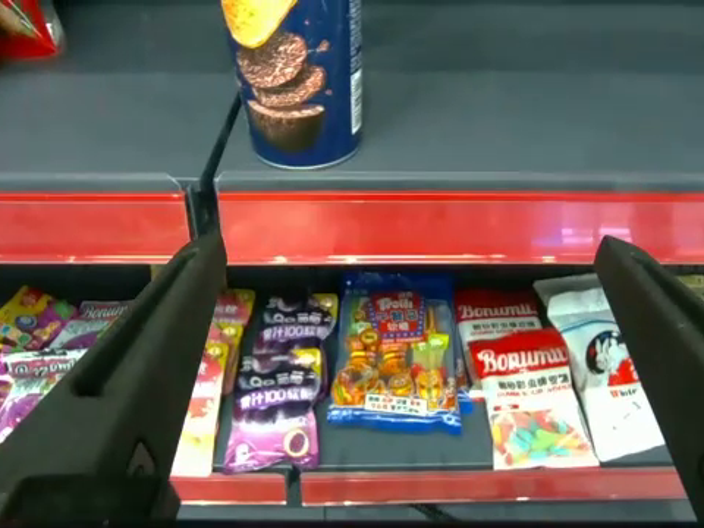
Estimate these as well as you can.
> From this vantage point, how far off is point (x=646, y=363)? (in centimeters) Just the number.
10.1
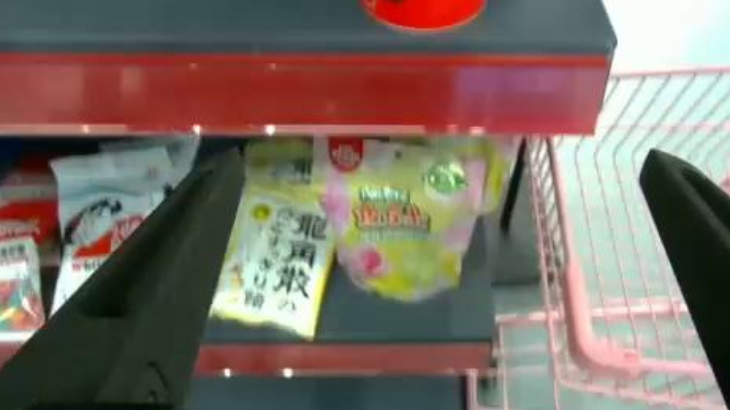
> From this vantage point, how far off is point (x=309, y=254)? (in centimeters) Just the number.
62.2
